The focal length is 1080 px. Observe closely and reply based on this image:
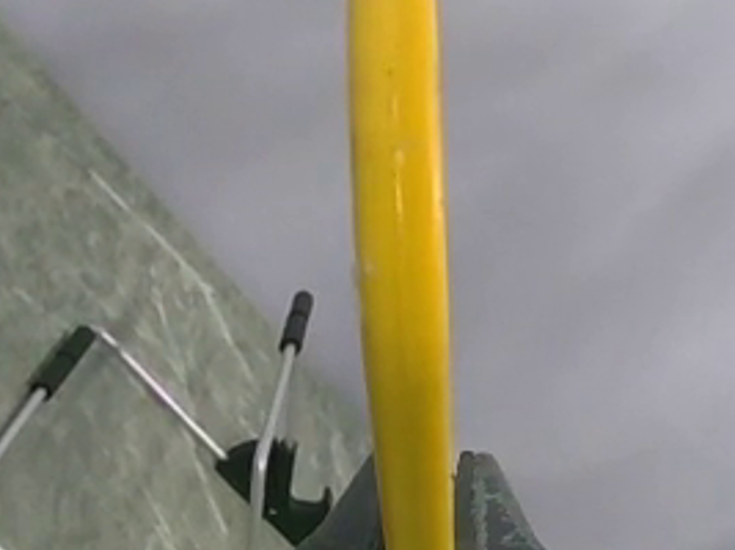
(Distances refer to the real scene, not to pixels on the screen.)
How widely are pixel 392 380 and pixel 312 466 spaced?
0.602 m

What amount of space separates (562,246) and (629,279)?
2.10 inches

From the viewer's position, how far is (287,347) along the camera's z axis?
1.602ft

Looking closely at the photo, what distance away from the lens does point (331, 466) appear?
0.691 m

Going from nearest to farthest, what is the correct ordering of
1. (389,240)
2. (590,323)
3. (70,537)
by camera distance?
(389,240)
(70,537)
(590,323)

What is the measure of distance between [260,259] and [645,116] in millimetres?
274

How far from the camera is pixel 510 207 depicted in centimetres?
71.8

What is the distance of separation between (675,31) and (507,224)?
0.540 feet

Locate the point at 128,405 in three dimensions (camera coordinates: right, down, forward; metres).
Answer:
(-0.119, 0.067, 0.556)

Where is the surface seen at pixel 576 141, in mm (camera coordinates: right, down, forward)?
(136, -86, 694)

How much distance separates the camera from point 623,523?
834 millimetres

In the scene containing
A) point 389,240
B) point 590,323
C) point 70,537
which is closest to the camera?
point 389,240

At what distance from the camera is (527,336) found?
0.763m

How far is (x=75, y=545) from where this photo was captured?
0.473 meters

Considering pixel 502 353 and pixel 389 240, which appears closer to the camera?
pixel 389 240

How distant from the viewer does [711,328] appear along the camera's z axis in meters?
0.748

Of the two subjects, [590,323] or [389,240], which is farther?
[590,323]

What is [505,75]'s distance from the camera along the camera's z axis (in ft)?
2.224

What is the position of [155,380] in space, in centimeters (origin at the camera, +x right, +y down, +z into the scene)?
(-11.0, 5.7, 58.1)

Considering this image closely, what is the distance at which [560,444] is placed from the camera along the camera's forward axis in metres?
0.803

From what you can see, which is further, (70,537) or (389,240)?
(70,537)

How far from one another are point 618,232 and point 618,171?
0.144 ft

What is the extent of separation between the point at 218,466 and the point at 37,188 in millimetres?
176
